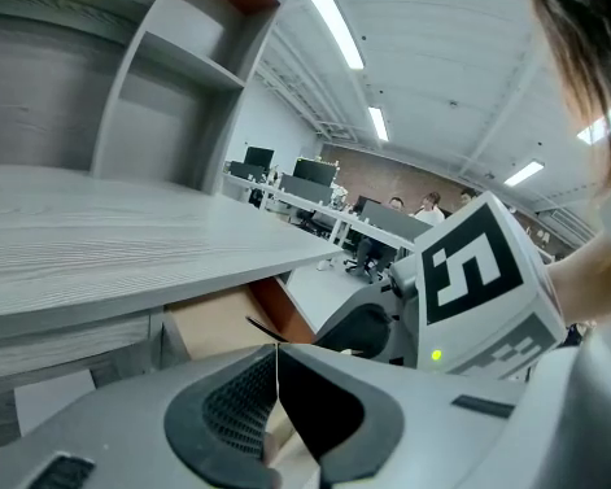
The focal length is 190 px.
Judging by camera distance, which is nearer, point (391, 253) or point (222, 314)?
point (222, 314)

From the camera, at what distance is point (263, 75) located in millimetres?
2747

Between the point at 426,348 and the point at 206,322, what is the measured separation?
0.236 m

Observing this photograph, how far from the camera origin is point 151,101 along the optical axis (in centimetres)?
30.1

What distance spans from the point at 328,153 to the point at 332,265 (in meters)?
3.375

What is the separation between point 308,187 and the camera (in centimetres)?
251.3

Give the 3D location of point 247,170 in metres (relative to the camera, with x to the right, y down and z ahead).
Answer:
(-0.915, -1.209, 2.957)

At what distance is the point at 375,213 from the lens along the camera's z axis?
218.1cm

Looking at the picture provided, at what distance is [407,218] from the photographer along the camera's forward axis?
6.663 ft

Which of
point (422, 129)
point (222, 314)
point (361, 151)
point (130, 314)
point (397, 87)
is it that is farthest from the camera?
point (361, 151)

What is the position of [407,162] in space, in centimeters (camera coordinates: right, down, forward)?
(243.2, -188.9, 427.8)

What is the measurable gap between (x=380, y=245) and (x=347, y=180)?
273.0 cm

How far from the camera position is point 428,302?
0.324ft

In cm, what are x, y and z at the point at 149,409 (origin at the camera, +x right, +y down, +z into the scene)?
(-4.4, 5.0, 3.6)

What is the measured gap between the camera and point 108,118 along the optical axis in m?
0.184

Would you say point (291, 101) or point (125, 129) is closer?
point (125, 129)

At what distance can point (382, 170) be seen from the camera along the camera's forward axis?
454.0 centimetres

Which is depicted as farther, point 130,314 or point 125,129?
point 125,129

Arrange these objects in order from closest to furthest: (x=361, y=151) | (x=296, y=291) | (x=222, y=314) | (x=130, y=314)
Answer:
(x=130, y=314), (x=222, y=314), (x=296, y=291), (x=361, y=151)

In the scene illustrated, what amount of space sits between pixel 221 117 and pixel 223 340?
19.27 inches

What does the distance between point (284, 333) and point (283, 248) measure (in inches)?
6.15

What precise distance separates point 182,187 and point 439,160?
17.194ft

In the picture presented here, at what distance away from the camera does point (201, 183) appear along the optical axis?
1.450 ft
